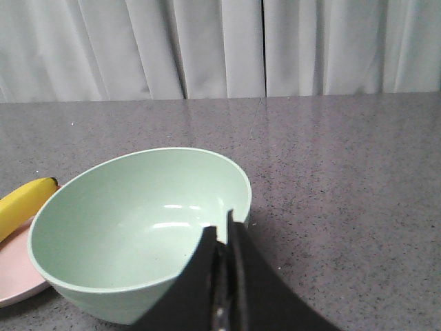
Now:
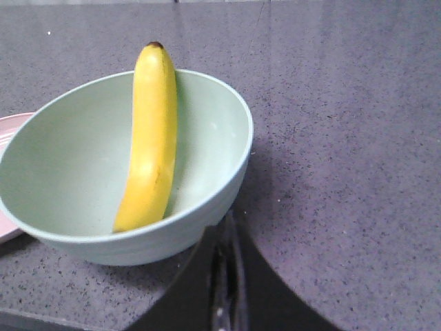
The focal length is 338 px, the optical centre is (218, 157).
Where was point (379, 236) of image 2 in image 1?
[375, 302]
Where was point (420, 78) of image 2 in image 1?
[402, 158]
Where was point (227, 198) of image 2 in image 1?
hidden
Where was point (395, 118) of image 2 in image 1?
[382, 193]
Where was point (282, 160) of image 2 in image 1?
[281, 230]
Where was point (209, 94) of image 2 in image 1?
[214, 170]
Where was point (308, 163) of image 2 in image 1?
[305, 233]
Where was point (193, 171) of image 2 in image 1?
hidden
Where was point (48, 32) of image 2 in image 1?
[72, 123]
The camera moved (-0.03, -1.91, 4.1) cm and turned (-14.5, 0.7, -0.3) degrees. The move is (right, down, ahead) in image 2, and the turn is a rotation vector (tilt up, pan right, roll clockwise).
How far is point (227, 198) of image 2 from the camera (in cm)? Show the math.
In image 1: hidden, so can't triangulate
Estimated depth ≈ 24.0 cm
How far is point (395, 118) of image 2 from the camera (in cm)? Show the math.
In image 1: (382, 193)
Lens distortion: small
With the camera's turn undone = (382, 193) rotated by (14.5, -0.7, 0.3) degrees = (378, 108)
Shift in x = 378 − 395 = -17 px
Pixels from centre = 378 − 218 = 160 px
Depth = (focal length × move right − pixels from centre × move ahead) ÷ shift = (338 × (-0.03) − 160 × 4.1) ÷ (-17) = (-10.14 − 656) ÷ (-17) = -666.14 ÷ (-17) = 39.2 cm
